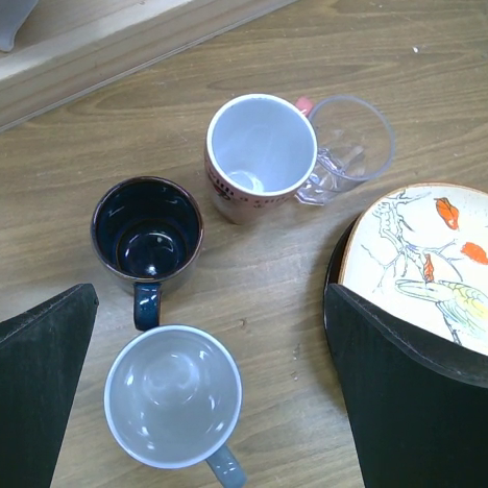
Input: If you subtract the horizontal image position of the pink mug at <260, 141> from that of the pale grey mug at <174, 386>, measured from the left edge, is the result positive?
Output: no
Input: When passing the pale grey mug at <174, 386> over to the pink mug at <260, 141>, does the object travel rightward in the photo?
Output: yes
